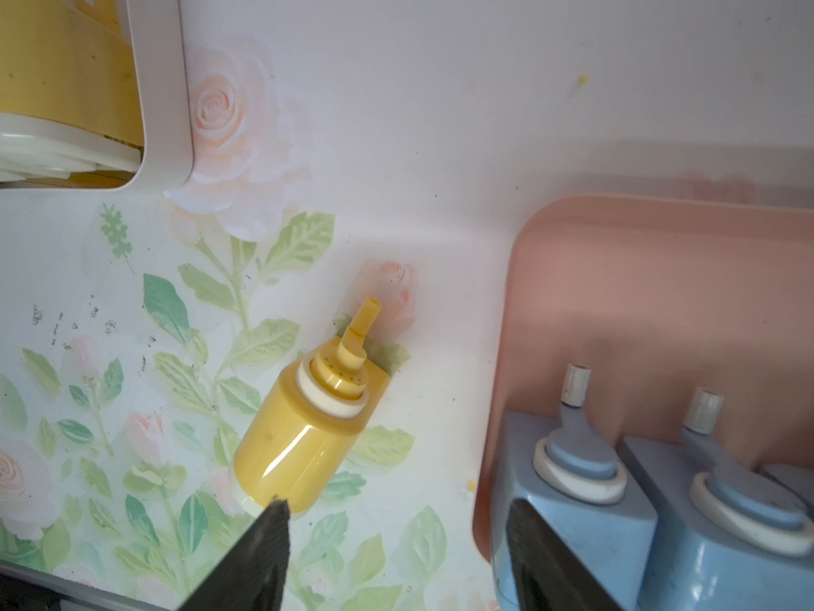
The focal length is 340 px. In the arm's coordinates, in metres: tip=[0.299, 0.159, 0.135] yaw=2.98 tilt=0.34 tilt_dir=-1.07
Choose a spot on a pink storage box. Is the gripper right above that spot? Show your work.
Pink storage box: pixel (685, 291)
Where the gripper would land: (441, 365)
Offset right in the picture ≈ 0.125 m
Offset up in the picture ≈ 0.048 m
Picture right, in the arm's axes = (cos(yaw), sin(yaw)) = (cos(2.98), sin(2.98)) = (-0.987, 0.161)
Picture up, in the arm's axes = (-sin(yaw), cos(yaw)) = (-0.161, -0.987)
Move = offset right · picture right + offset up · picture up = 0.125 · (-0.987, 0.161) + 0.048 · (-0.161, -0.987) = (-0.131, -0.027) m
Goal = tip + move = (0.299, 0.159) + (-0.131, -0.027) = (0.168, 0.132) m
Distance to move = √((-0.131)² + (-0.027)²) = 0.134 m
Lined up (within 0.02 m)? 0.134 ≥ 0.02, so no
